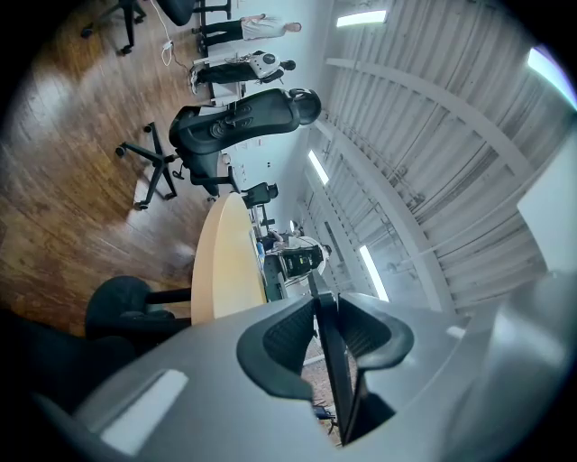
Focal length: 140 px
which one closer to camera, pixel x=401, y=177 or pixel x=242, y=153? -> pixel x=401, y=177
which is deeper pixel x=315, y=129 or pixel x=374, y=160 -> pixel x=315, y=129
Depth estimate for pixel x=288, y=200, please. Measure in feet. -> 17.2 ft
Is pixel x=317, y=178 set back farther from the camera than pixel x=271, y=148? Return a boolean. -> true
